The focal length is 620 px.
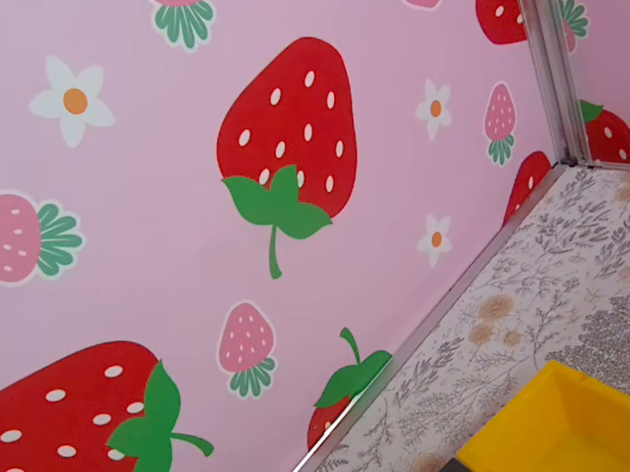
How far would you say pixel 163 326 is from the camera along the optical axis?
1.877 ft

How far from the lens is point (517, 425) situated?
50.1 cm

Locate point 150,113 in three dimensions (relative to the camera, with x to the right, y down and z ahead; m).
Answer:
(-0.138, -0.094, 0.548)

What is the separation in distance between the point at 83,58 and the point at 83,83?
0.70 inches

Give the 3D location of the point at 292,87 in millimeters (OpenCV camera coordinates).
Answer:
(-20, -132, 625)

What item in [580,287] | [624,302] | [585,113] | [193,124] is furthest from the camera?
[585,113]

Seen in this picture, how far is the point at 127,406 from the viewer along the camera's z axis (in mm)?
562

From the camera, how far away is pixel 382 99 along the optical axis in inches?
27.21

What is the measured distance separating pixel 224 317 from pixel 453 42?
15.84 inches

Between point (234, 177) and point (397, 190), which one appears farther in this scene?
point (397, 190)

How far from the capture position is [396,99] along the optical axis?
0.702m

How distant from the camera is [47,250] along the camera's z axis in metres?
0.514

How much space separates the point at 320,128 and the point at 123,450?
346 mm

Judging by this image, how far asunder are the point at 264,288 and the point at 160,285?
10.8 centimetres

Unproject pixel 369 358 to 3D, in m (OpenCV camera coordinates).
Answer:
(0.065, 0.137, 0.719)

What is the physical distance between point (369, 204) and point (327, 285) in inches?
3.86

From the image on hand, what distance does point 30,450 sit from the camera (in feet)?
1.705

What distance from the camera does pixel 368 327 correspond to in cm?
71.2

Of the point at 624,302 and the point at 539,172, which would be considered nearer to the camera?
the point at 624,302

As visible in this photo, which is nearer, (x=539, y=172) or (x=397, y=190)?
(x=397, y=190)

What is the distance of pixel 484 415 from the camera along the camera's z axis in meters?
0.604

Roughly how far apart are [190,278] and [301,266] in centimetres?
12.2

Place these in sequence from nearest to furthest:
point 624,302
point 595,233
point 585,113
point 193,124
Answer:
point 193,124
point 624,302
point 595,233
point 585,113
